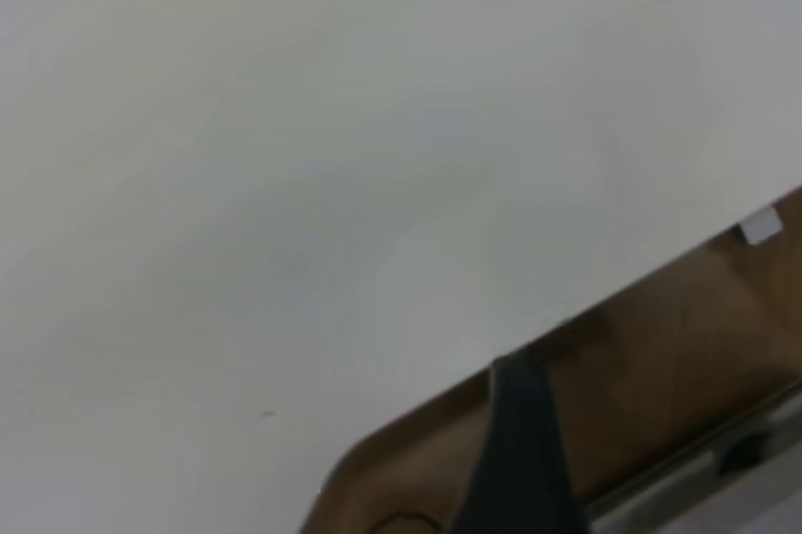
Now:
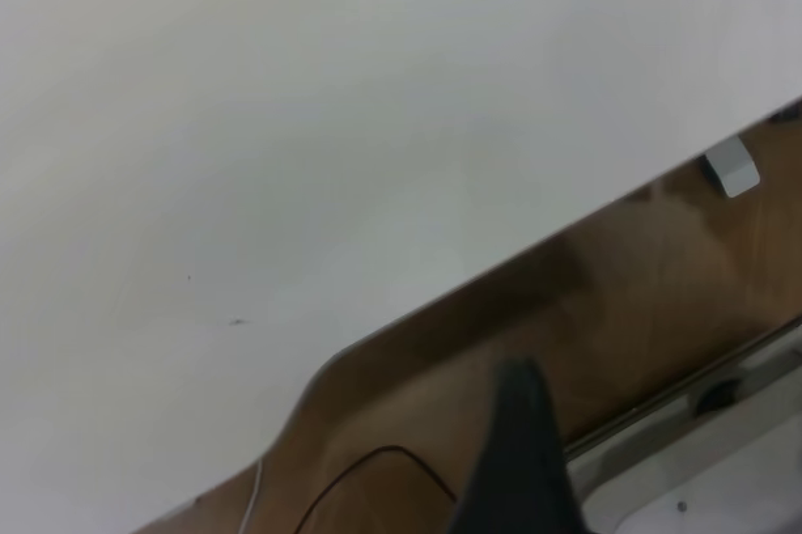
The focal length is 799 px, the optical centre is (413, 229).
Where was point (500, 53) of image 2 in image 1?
[514, 137]
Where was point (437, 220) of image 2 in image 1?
[455, 309]
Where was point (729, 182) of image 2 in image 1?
[751, 230]
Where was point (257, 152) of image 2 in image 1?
[273, 242]
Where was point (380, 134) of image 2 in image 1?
[396, 221]
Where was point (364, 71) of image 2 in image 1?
[379, 158]
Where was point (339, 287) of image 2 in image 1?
[357, 380]
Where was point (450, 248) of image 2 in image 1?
[469, 338]
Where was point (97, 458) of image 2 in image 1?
out of view
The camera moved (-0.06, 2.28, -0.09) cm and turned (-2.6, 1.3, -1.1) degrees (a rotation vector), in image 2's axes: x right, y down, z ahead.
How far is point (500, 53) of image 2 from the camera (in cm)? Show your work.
Match in image 1: (514, 137)
Lens distortion: small
Without the rotation = (514, 137) rotated by (2.6, -1.3, 1.1) degrees = (498, 102)
Parallax in y = 102 − 53 = 49 px
Pixels from centre = 102 − 229 = -127 px
Depth = (focal length × move down − pixels from centre × move ahead) / parallax = (799 × 2.28 − (-127) × (-0.09)) / 49 = (1821.72 − 11.43) / 49 = 1810.29 / 49 = 36.9 cm
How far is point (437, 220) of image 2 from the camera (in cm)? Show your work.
Match in image 1: (455, 309)
Lens distortion: small
Without the rotation = (455, 309) rotated by (2.6, -1.3, 1.1) degrees = (436, 273)
Parallax in y = 273 − 220 = 53 px
Pixels from centre = 273 − 229 = 44 px
Depth = (focal length × move down − pixels from centre × move ahead) / parallax = (799 × 2.28 − 44 × (-0.09)) / 53 = (1821.72 − (-3.96)) / 53 = 1825.68 / 53 = 34.4 cm
